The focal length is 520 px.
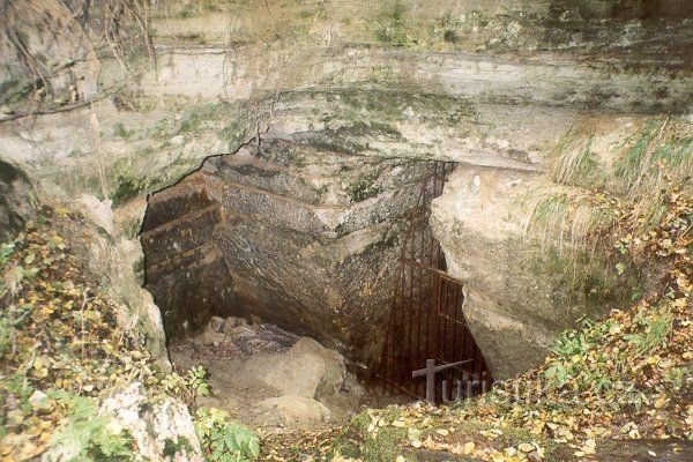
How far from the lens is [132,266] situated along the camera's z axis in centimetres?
439

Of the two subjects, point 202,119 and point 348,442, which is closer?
point 348,442

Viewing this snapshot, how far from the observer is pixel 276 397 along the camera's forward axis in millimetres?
5652

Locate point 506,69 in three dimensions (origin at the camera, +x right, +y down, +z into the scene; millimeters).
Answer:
(1281, -1291, 4195)

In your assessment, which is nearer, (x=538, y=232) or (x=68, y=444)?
(x=68, y=444)

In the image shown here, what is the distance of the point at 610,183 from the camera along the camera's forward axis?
4.28 meters

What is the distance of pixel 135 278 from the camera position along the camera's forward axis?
438 cm

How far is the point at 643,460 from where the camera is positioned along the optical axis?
2727 mm

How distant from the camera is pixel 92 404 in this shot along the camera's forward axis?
111 inches

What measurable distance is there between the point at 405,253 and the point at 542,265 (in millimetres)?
1999

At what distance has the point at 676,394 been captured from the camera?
3.10 meters

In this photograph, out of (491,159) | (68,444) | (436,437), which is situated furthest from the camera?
(491,159)

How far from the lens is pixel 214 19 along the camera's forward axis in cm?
400

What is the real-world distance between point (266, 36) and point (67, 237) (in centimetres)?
220

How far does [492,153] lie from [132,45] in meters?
3.04

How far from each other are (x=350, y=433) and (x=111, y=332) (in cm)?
171

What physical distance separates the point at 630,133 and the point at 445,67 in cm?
156

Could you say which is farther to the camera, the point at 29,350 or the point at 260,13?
the point at 260,13

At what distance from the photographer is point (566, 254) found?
4.55 meters

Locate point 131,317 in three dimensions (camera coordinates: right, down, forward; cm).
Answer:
(-153, 61, 372)

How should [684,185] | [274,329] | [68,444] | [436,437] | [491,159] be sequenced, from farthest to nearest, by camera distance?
[274,329]
[491,159]
[684,185]
[436,437]
[68,444]

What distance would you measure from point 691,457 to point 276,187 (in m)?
4.23

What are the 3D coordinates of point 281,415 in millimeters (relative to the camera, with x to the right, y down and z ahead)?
(-645, 1822, 5180)
